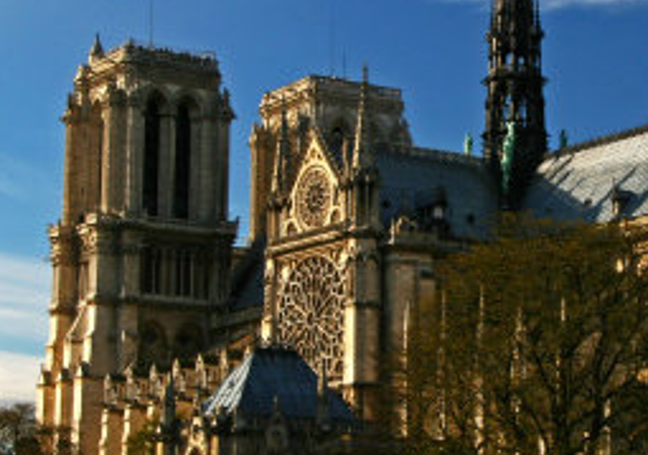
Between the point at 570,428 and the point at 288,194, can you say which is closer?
the point at 570,428

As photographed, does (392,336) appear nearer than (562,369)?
No

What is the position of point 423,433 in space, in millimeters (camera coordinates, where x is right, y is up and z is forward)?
(2356, -4906, 48060)

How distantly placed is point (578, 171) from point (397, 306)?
34.6 ft

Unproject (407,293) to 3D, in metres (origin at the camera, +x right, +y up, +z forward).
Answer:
(3.02, -2.38, 72.78)

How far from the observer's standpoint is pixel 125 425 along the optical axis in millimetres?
75368

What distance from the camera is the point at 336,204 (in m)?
75.1

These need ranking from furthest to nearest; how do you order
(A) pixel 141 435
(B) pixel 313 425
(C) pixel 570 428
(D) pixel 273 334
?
(D) pixel 273 334
(A) pixel 141 435
(B) pixel 313 425
(C) pixel 570 428

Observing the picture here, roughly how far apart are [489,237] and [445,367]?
2980cm

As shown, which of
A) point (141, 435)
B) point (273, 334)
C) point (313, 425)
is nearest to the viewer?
point (313, 425)

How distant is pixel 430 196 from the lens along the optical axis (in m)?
77.9

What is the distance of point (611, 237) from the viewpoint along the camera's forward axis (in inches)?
1840

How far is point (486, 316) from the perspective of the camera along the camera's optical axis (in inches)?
1832

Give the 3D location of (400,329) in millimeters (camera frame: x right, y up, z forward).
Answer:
(2695, -3602, 71498)

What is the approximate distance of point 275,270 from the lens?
79.3 meters

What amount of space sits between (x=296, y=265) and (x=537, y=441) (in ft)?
111

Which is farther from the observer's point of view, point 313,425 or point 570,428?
point 313,425

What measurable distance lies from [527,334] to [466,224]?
32.6 metres

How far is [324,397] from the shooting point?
5596 centimetres

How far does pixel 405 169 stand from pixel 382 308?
781 centimetres

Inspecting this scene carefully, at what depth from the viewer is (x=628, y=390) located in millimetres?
44391

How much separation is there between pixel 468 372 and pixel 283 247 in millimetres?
32454

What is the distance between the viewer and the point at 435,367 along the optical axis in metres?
48.6
